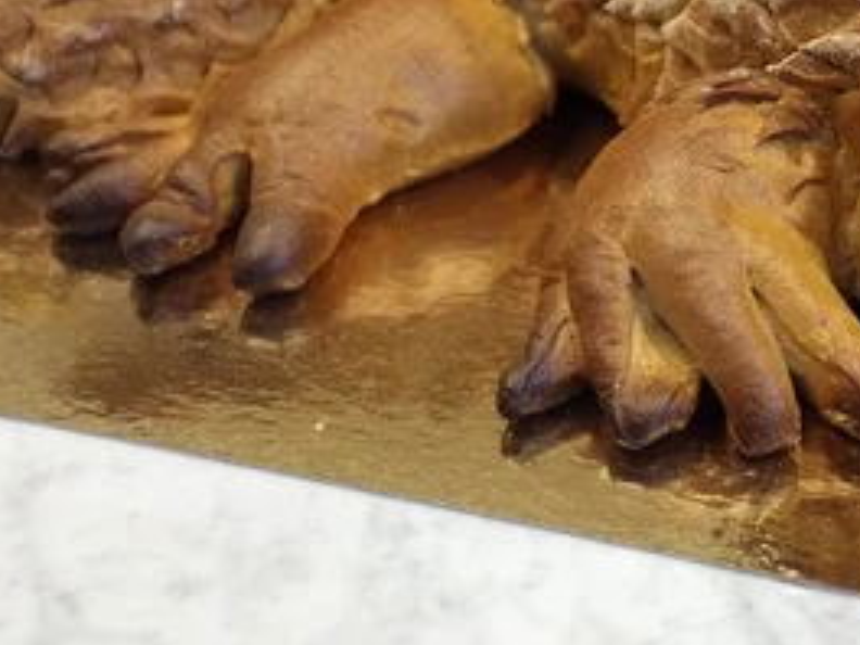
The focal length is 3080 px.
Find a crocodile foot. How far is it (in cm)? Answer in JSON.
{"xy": [320, 125], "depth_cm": 76.2}
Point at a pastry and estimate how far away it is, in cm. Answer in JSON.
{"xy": [806, 53], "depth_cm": 71.6}
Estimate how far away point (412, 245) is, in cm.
76.3
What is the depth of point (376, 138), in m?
0.768
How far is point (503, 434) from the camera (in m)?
0.683
